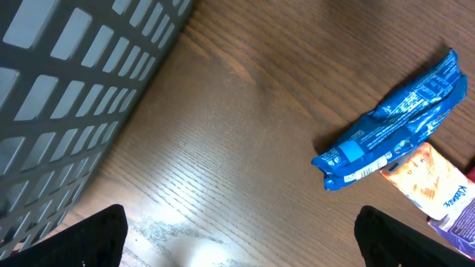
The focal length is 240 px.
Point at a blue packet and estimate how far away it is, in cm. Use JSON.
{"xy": [396, 126], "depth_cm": 25.6}
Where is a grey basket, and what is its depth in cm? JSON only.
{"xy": [84, 47], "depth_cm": 13.2}
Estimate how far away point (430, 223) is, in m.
0.272
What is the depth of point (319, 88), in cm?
27.8
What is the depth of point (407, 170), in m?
0.252
